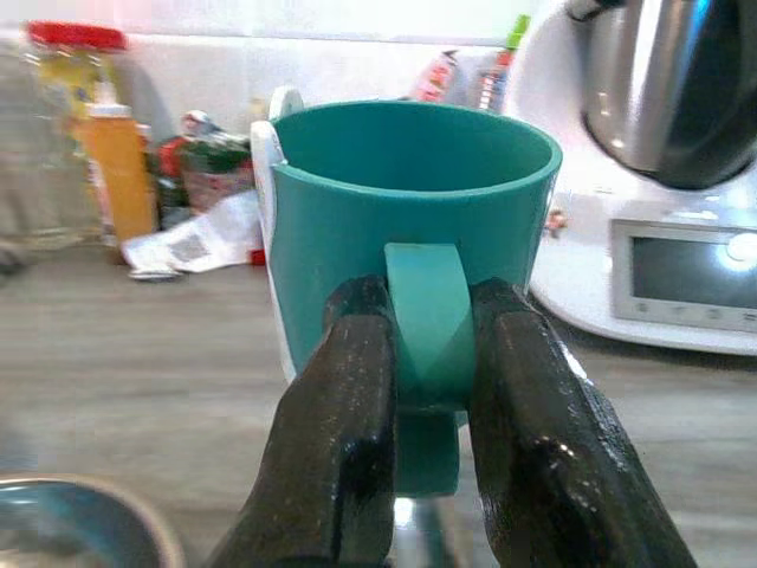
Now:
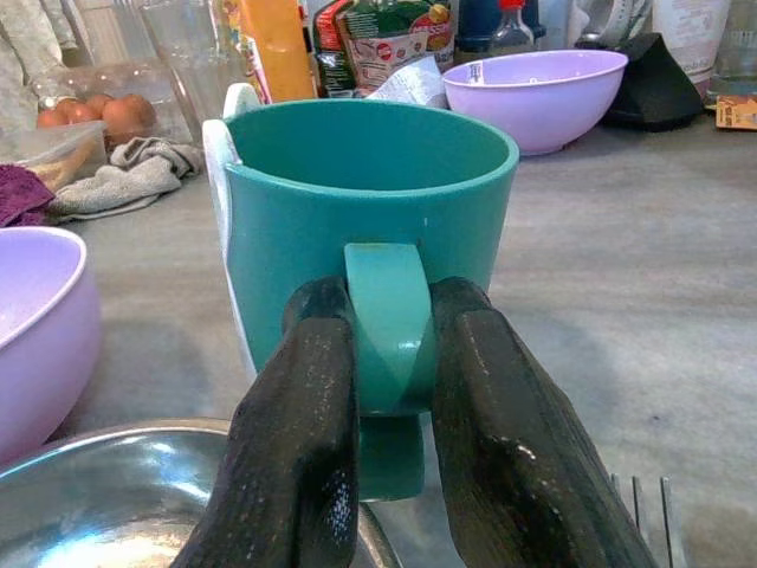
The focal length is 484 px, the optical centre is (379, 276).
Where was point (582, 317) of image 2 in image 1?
hidden
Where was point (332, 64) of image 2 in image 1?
[171, 185]
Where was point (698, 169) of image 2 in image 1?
hidden
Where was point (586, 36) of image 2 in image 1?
hidden
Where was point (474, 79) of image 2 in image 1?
hidden
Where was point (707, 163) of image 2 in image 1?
hidden
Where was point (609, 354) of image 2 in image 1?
hidden
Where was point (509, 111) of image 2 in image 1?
hidden
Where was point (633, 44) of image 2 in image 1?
hidden
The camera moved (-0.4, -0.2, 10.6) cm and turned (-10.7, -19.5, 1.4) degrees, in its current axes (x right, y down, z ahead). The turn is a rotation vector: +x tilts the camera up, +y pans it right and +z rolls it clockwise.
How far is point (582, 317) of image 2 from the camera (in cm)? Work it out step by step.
Same point in image 1: hidden, so can't triangulate
Estimated depth ~ 21.3 cm
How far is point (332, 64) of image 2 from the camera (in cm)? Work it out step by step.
Same point in image 1: (171, 185)
Lens distortion: small
With the camera's turn undone = (171, 185) rotated by (10.7, 19.5, -1.4) degrees = (339, 101)
Shift in y = 101 - 64 = 37 px
Pixels from centre = 101 - 276 = -175 px
Depth = (focal length * move down - pixels from centre * move ahead) / shift = (484 * (-0.2) - (-175) * 10.6) / 37 = (-96.8 - (-1855)) / 37 = 1758.2 / 37 = 47.5 cm
